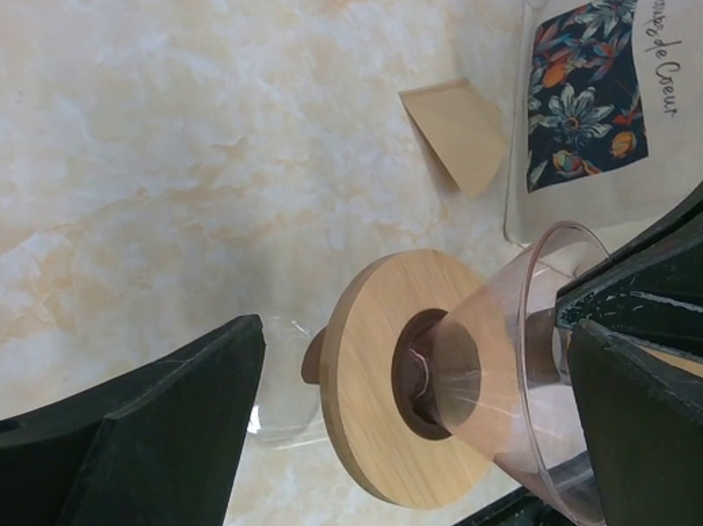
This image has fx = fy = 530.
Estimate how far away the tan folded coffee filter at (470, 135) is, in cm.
53.5
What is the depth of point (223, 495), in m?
0.121
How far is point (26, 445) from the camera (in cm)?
6.2
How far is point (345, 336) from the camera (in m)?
0.215
